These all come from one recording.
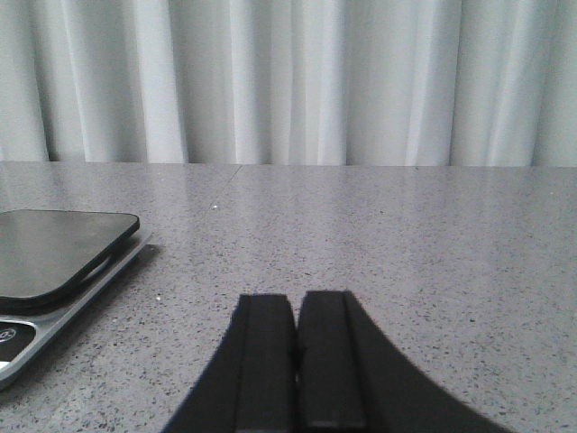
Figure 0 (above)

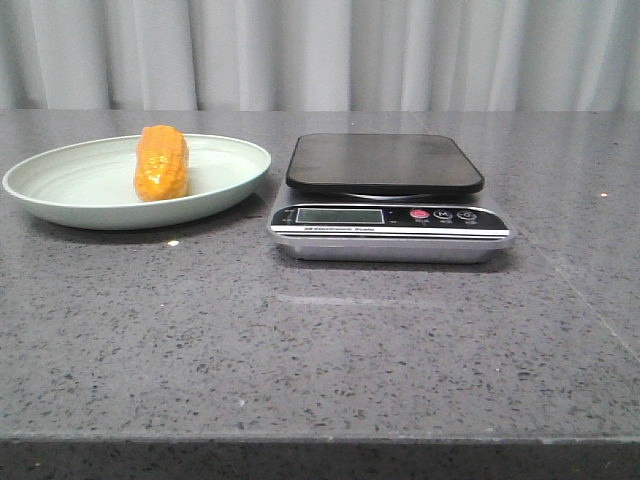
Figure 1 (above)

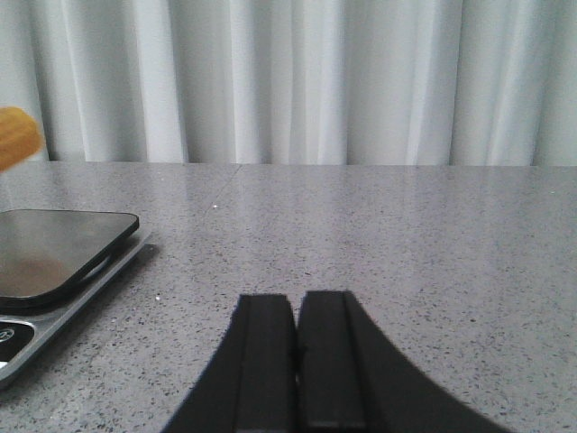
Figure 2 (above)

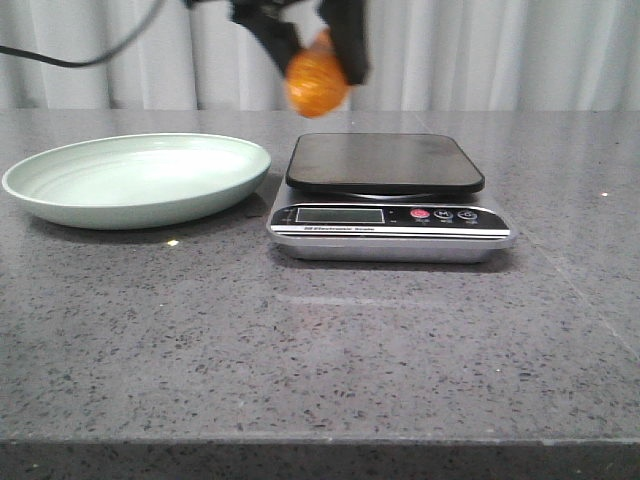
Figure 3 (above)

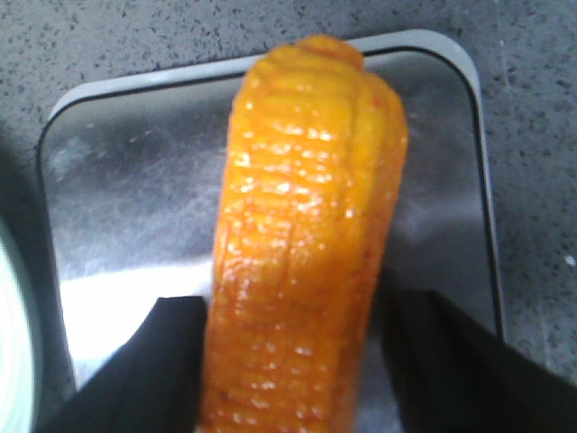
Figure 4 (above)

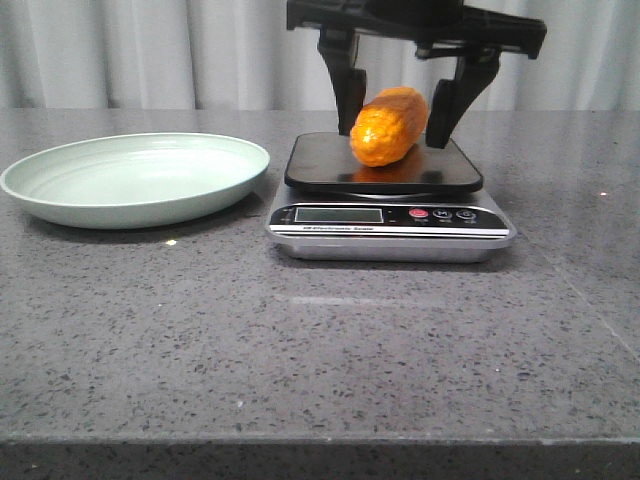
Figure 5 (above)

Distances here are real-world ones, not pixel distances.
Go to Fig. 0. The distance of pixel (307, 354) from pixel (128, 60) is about 29.1 in.
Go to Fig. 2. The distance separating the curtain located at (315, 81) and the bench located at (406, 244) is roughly 14.3 in.
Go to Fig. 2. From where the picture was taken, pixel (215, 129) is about 29.3 in away.
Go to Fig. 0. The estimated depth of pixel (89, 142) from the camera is 28.9 in.
